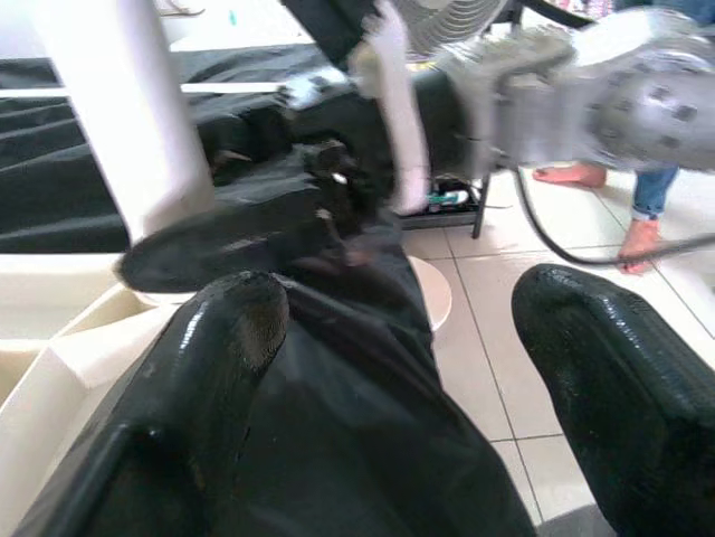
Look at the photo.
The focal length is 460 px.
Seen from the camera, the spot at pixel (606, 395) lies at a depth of 7 cm.
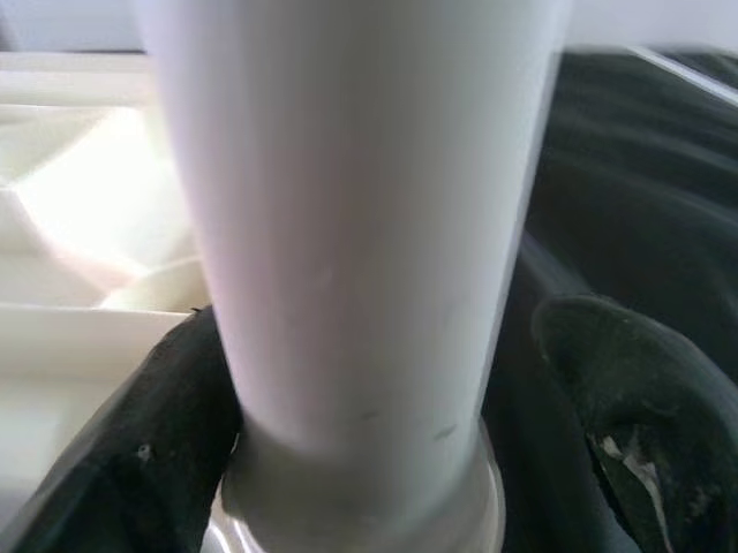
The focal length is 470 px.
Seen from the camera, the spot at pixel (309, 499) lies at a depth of 7 cm.
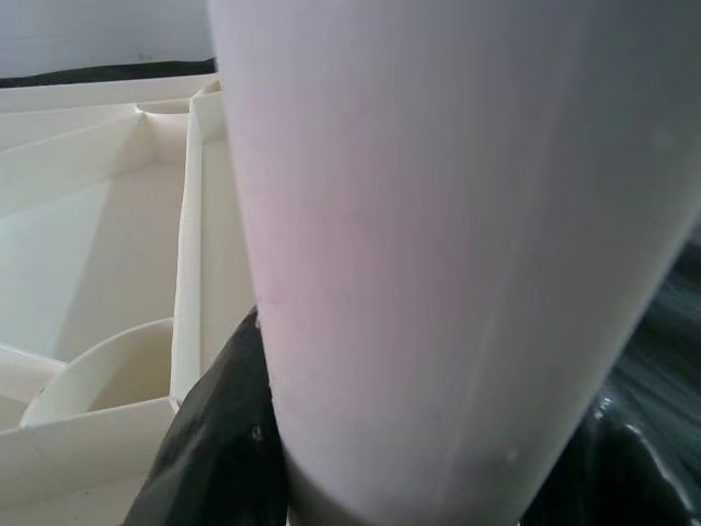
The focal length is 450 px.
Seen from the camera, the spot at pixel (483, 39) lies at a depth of 4 cm.
